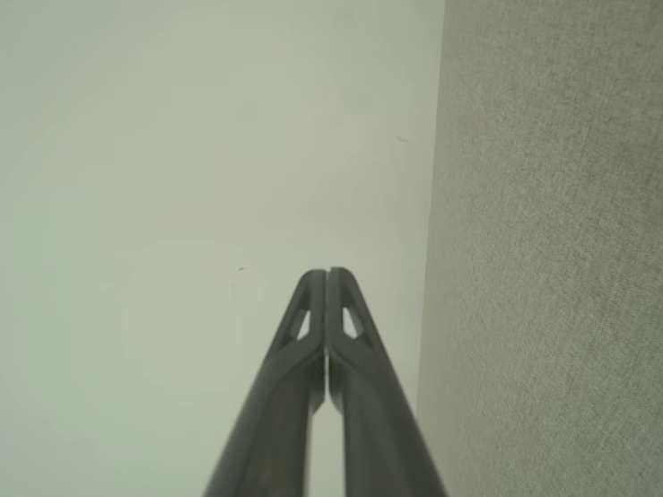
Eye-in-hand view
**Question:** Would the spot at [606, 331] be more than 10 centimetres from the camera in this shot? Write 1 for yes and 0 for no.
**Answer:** 1

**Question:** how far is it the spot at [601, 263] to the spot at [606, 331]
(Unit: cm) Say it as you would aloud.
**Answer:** three centimetres

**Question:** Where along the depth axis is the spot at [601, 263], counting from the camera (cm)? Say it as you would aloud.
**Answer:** eighteen centimetres

